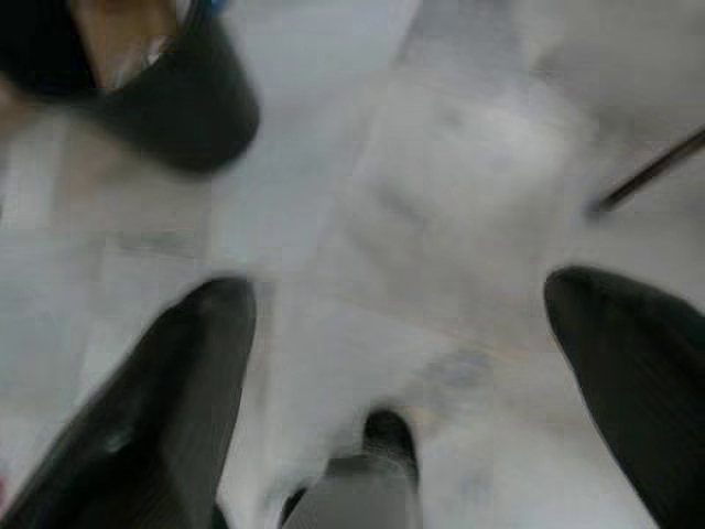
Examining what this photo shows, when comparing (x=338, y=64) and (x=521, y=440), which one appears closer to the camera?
(x=521, y=440)

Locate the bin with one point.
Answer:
(166,94)

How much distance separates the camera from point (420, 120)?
717 mm

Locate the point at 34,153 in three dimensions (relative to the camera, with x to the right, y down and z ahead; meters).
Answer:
(-0.625, -0.213, 0.873)

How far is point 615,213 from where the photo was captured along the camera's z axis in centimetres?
63.2

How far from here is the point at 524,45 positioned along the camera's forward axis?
72.7 centimetres

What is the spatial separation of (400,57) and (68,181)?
660mm

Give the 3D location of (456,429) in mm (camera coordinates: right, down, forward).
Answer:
(138, 223, 599)

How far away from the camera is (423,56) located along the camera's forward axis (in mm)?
745

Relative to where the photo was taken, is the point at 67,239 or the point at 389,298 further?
the point at 67,239

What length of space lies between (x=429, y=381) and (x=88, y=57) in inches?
27.86

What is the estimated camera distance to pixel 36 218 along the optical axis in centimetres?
84.5

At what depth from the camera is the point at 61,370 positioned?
0.741 metres

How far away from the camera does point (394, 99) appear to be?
73.6cm

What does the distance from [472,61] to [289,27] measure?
34.8 centimetres

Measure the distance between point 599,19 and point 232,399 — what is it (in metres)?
0.912

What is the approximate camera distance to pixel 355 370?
2.090ft
